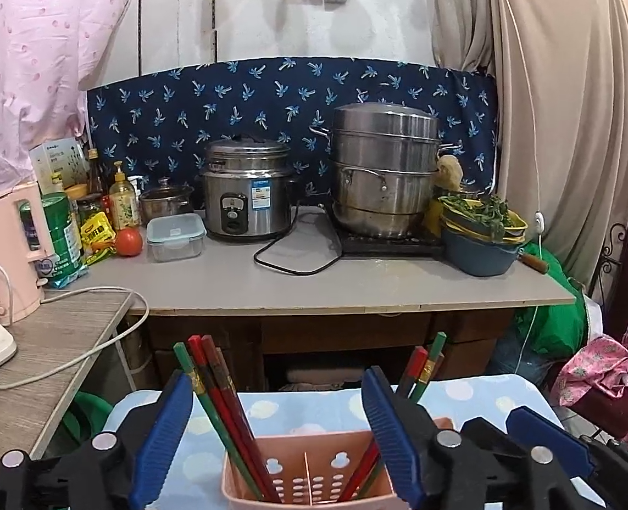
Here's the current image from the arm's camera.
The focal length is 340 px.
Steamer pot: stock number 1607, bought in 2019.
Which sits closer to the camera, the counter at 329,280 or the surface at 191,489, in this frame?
the surface at 191,489
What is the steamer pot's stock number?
The steamer pot's stock number is 1607.
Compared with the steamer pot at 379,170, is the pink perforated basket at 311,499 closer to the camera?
yes
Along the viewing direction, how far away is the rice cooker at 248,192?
83.3 centimeters
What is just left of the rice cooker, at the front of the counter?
It is a clear plastic container with a pale blue lid.
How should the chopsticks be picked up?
Gently, by their upper ends
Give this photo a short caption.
Robot grippers in a home kitchen
